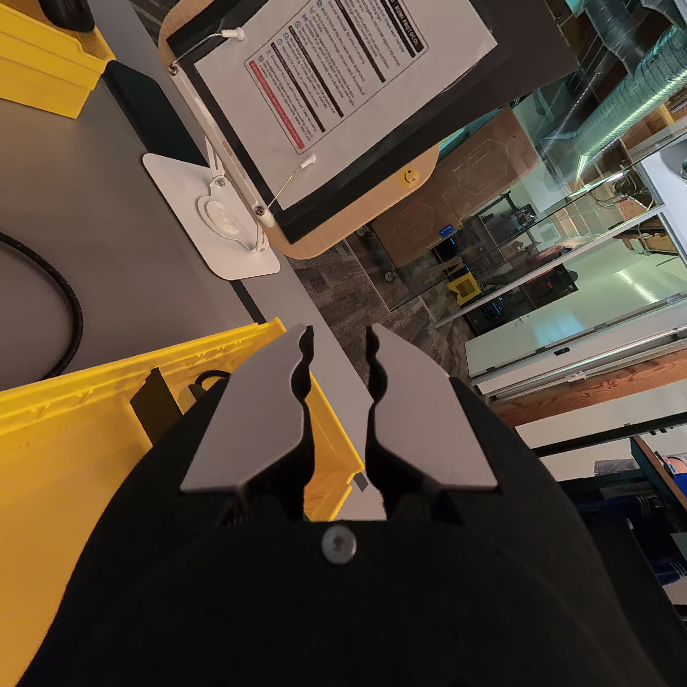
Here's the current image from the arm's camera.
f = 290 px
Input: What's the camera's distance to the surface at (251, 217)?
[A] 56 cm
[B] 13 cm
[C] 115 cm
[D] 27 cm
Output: A
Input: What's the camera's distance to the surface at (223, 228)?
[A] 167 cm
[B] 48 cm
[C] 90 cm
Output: B
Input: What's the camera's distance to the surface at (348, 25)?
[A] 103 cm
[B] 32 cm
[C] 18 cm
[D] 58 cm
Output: B
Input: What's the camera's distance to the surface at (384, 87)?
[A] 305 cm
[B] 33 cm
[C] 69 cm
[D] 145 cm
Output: B
